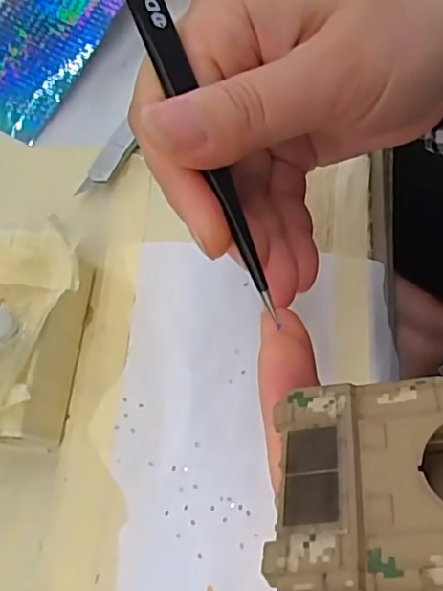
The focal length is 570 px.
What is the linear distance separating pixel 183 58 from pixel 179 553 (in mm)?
170

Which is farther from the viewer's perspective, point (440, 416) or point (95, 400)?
point (95, 400)

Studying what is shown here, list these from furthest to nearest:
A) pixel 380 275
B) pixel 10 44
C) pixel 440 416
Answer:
pixel 10 44 > pixel 380 275 > pixel 440 416

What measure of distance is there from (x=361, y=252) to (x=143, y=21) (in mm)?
131

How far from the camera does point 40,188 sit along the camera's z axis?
28.5 centimetres

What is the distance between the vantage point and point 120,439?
23.8 centimetres

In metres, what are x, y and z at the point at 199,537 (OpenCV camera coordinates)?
(-0.007, 0.091, 0.219)

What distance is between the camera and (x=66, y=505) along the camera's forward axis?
0.233 meters

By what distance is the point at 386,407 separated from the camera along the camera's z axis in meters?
0.135

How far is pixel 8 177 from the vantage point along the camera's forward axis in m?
0.292

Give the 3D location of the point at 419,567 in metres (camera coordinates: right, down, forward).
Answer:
(0.038, 0.053, 0.106)

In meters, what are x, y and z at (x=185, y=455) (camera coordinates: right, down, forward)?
(-0.013, 0.063, 0.230)

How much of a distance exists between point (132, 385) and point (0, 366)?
49 mm

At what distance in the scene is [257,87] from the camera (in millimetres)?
152

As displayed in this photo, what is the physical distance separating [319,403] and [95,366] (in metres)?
0.135

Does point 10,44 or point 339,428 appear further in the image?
point 10,44

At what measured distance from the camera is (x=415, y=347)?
1.536 feet

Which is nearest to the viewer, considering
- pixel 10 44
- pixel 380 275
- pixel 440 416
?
pixel 440 416

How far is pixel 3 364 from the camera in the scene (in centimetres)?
22.1

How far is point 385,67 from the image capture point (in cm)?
15.4

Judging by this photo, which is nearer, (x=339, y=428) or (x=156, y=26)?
(x=339, y=428)

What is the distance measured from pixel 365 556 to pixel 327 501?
0.014 meters

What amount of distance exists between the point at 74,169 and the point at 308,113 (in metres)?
0.158
